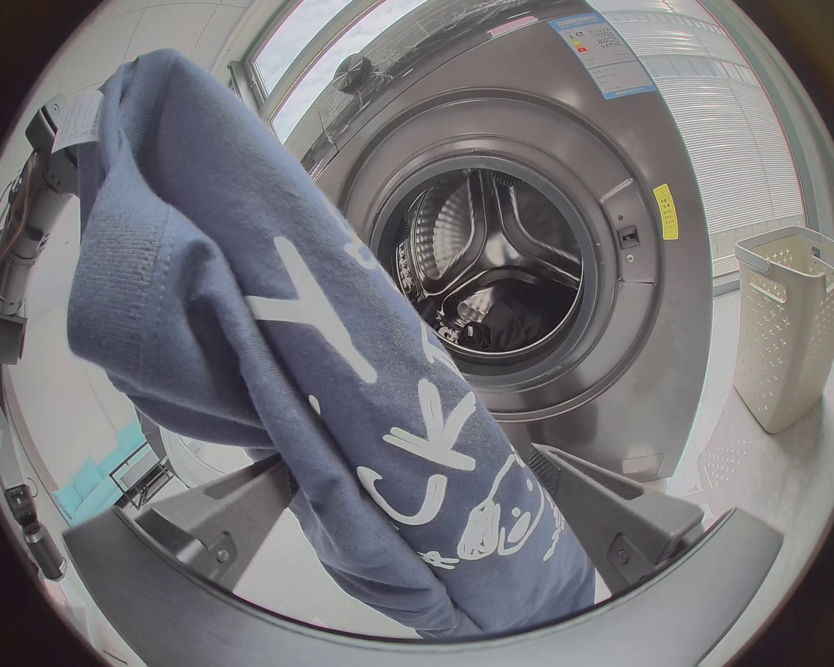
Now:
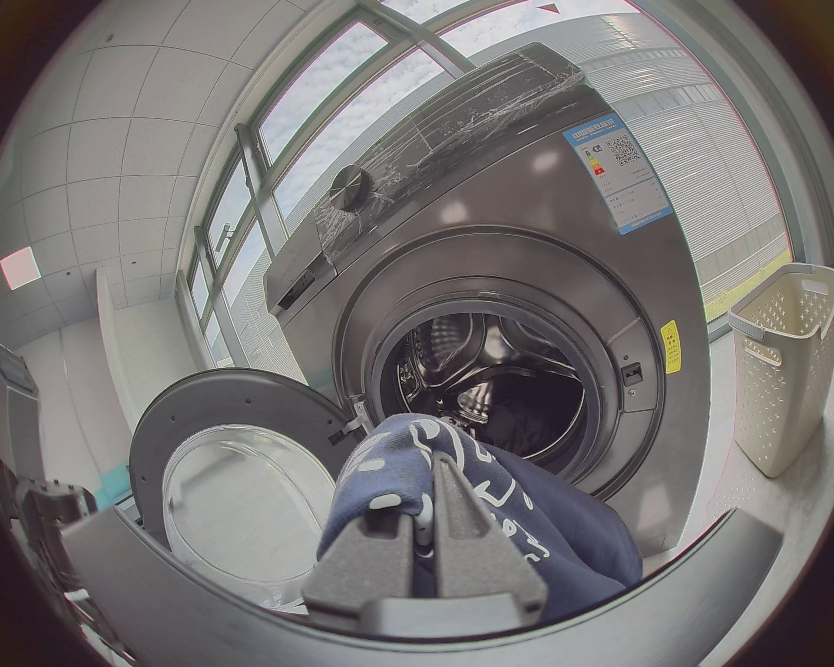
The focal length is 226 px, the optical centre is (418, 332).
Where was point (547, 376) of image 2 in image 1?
[548, 283]
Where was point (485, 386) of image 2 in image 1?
[486, 292]
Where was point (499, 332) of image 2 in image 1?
[501, 235]
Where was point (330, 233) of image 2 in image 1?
[331, 114]
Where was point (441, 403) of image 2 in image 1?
[441, 312]
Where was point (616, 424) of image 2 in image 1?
[614, 295]
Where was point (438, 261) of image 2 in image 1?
[434, 125]
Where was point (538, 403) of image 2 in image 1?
[537, 303]
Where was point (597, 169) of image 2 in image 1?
[580, 48]
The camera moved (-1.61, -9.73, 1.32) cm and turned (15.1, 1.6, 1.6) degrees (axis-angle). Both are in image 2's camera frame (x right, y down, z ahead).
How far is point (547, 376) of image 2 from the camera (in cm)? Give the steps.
Same point in image 1: (548, 283)
Lens distortion: too large to triangulate
Depth ≈ 48.2 cm
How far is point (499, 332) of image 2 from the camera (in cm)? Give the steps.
Same point in image 1: (501, 235)
Lens distortion: too large to triangulate
Depth ≈ 50.8 cm
